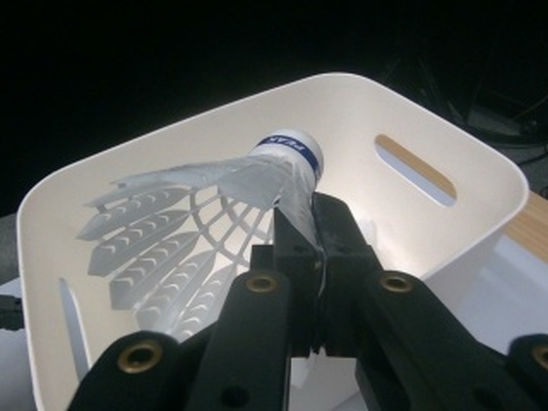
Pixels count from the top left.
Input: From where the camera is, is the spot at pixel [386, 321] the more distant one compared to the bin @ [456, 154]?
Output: No
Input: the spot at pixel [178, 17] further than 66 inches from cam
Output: No
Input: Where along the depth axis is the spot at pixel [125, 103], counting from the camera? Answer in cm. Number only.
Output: 107.2
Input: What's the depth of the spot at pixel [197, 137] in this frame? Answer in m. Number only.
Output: 0.272
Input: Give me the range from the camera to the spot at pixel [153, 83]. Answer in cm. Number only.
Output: 107.4
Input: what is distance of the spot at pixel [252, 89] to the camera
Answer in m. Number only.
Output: 1.243
